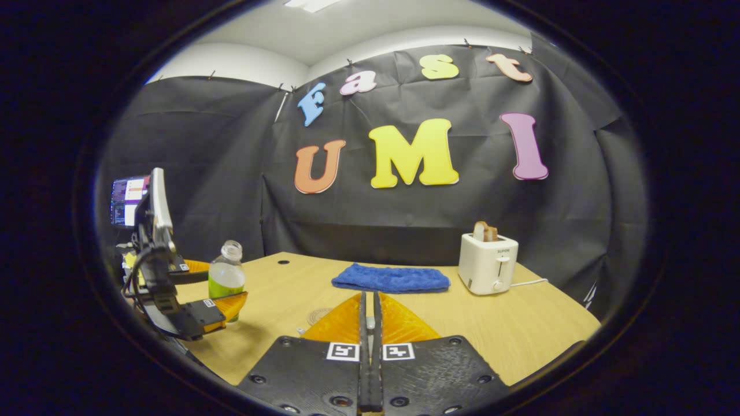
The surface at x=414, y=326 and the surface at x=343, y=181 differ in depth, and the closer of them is the surface at x=414, y=326.
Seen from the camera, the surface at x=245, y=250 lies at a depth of 89.8cm.
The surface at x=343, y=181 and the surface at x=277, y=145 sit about 65.4cm from each other.
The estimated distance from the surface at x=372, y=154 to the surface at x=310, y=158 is 36.3cm.
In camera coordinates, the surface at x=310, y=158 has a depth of 91.5cm.
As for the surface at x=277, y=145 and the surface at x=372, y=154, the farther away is the surface at x=277, y=145.
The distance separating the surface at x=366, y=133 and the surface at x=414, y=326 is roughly 85.5cm.
